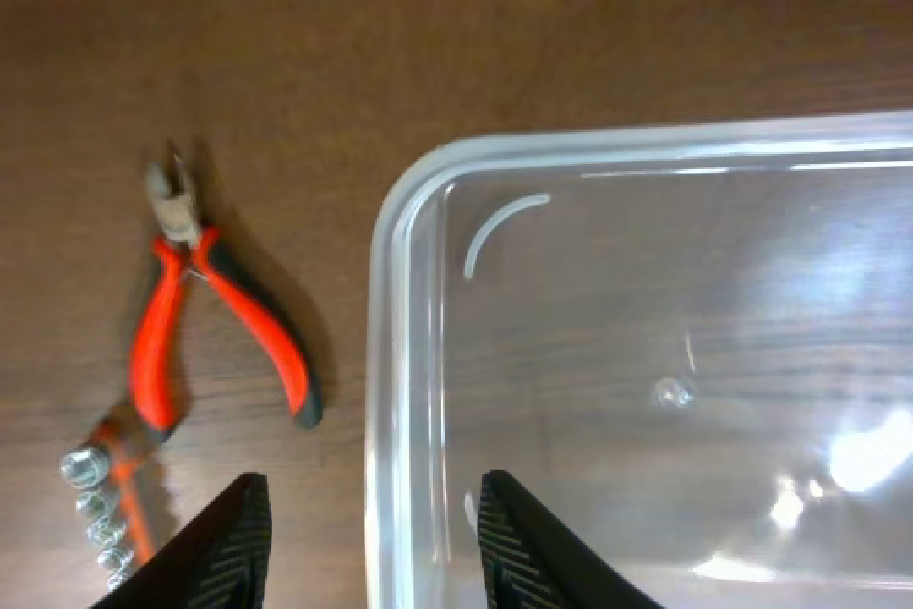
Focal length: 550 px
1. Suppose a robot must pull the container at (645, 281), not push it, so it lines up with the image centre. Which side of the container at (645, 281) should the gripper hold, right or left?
left
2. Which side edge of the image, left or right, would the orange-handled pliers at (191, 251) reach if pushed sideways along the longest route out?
right
